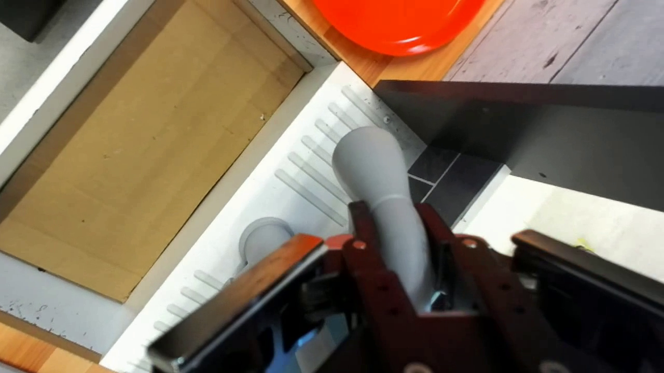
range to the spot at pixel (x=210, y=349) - 8.1 cm
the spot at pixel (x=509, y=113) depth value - 20.0 cm
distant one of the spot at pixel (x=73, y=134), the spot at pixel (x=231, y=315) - the spot at pixel (x=73, y=134)
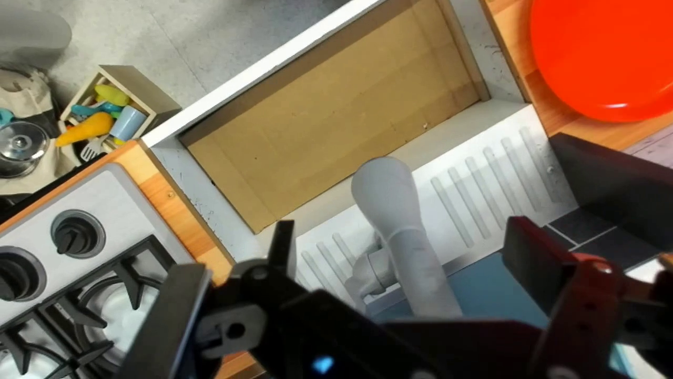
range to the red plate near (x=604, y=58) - 33.0 cm
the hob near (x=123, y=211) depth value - 36.6 cm
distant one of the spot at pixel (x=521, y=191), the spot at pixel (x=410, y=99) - the spot at pixel (x=410, y=99)
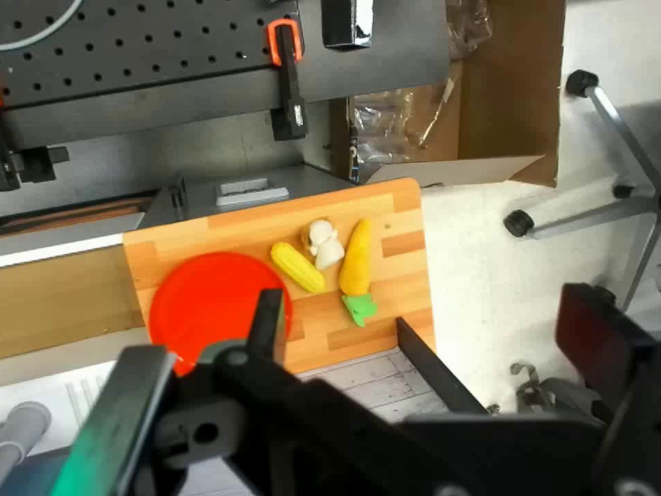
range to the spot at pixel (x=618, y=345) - 12.8 cm
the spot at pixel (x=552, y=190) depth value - 140.6 cm
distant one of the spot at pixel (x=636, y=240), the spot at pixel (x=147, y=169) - the spot at pixel (x=636, y=240)
